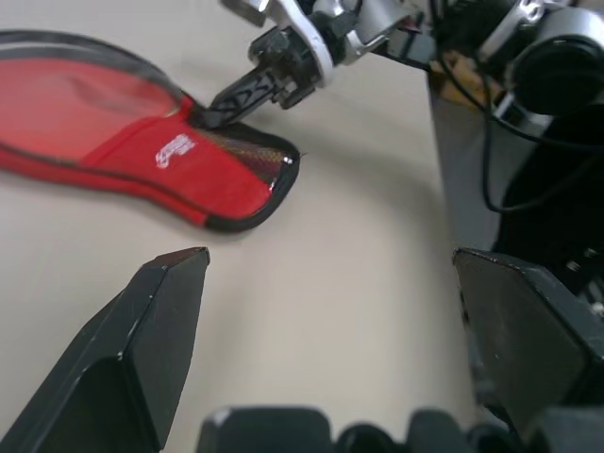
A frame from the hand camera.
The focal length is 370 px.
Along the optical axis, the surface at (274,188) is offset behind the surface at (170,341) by 21 cm.
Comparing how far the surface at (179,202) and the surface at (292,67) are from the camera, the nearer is the surface at (179,202).
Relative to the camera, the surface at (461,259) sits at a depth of 10 cm.
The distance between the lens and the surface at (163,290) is 7 cm.
